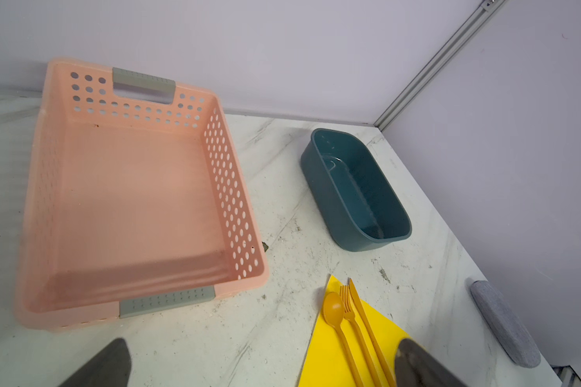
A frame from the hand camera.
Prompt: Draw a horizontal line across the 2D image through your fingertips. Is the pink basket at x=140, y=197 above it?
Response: yes

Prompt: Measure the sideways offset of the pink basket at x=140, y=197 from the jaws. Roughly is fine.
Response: 16 cm to the left

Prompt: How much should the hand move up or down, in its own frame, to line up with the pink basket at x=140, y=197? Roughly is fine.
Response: 6 cm down

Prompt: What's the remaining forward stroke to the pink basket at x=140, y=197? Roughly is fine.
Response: 26 cm

